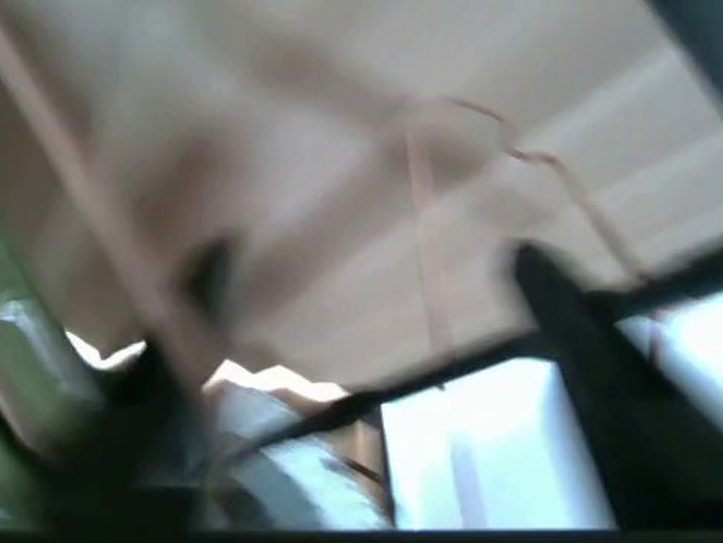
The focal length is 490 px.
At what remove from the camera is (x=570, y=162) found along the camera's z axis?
592 millimetres

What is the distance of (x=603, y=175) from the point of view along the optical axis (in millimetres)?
623

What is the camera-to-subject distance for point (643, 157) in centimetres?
59.8

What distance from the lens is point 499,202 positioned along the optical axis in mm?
643

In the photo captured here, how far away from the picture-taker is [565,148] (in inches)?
22.43

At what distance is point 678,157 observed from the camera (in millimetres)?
606

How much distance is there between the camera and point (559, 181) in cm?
62.1
